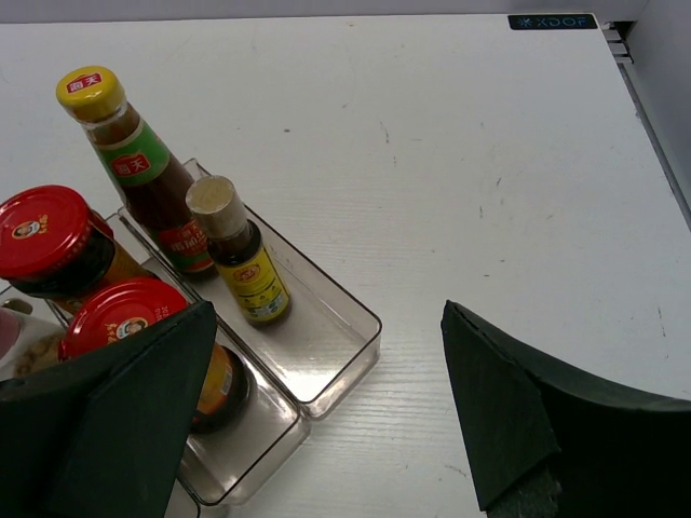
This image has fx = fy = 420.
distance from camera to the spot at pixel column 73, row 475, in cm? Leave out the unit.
7.2

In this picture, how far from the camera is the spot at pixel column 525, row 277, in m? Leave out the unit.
0.369

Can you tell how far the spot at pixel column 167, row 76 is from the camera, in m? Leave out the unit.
0.530

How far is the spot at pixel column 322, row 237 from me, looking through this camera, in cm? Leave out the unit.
40.0

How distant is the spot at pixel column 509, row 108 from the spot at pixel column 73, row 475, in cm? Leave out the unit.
51.0

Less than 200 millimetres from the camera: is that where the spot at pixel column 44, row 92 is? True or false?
false

